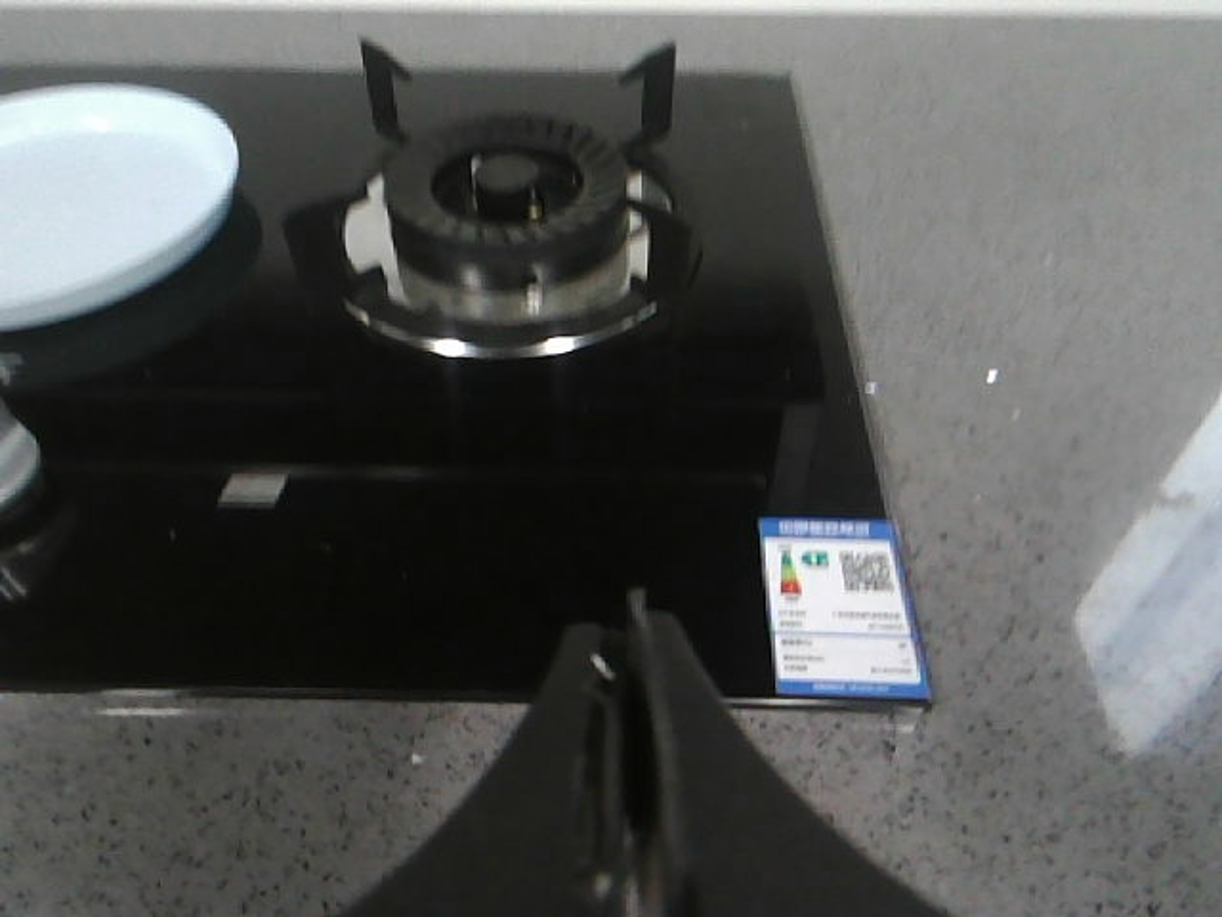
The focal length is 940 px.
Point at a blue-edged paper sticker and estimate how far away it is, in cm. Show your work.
Location: (841, 608)
Edges: (767, 620), (911, 603)
Apparent size = √((911 - 767)² + (620 - 603)²) = 145 px
Actual size ≈ 4.7 cm
Distance from the camera = focal length × actual size / apparent size = 940 × 4.7 / 145 = 30.5 cm
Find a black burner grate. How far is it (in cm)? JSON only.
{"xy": [518, 190], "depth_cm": 41.1}
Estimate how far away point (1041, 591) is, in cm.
31.7
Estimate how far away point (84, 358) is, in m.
0.387
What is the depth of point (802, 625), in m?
0.299
